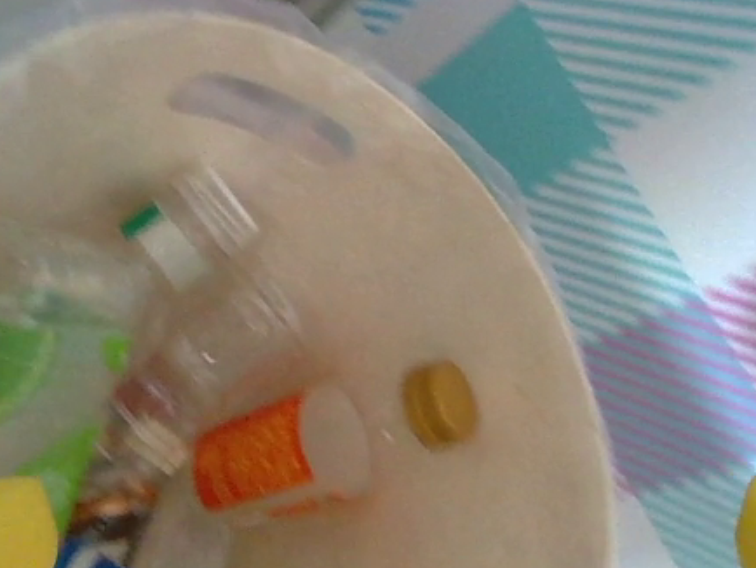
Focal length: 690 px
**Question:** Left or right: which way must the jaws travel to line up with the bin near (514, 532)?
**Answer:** right

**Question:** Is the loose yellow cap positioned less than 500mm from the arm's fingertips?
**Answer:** yes

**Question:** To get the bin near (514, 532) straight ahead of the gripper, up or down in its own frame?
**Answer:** down

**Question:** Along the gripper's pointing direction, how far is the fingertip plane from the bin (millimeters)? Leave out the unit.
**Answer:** 135

